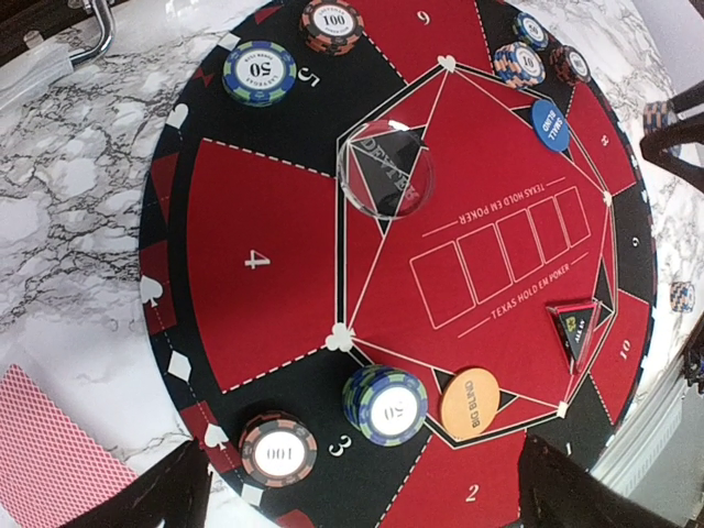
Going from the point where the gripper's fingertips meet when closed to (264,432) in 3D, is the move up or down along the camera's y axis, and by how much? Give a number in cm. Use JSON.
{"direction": "down", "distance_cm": 2.8}

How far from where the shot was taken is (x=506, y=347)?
0.798 ft

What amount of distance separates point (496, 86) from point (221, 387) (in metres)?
0.285

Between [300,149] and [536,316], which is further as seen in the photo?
[536,316]

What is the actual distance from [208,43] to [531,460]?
0.254 metres

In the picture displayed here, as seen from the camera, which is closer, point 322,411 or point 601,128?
point 322,411

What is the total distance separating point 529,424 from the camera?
0.251 metres

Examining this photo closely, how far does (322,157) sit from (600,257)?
260 mm

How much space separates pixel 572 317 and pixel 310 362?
0.209m

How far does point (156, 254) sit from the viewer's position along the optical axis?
0.558ft

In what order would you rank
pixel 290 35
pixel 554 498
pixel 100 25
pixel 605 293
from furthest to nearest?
pixel 605 293
pixel 290 35
pixel 100 25
pixel 554 498

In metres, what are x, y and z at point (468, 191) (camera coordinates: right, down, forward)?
(0.073, -0.053, 0.238)

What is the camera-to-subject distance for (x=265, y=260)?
19.0 centimetres

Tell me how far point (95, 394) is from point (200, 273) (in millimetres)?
90

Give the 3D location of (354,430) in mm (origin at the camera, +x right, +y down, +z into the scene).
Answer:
(-2, 92, 203)

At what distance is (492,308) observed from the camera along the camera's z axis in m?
0.240

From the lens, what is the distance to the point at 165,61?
0.175 metres

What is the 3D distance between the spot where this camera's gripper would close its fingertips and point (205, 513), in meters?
0.049

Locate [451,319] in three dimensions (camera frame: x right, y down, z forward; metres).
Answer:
(0.058, 0.030, 0.228)

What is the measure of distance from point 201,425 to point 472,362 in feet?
0.557

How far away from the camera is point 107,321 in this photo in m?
0.161

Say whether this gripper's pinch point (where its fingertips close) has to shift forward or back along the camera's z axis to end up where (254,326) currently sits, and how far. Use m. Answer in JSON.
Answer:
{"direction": "forward", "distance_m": 0.093}

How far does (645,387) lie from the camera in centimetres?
32.6

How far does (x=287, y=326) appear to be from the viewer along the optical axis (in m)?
0.193

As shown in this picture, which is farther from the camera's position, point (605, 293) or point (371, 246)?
point (605, 293)

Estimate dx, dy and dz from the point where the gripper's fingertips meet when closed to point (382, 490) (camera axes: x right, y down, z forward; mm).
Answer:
(14, 84, 114)

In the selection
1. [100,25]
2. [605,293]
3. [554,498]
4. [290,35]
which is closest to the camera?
[554,498]
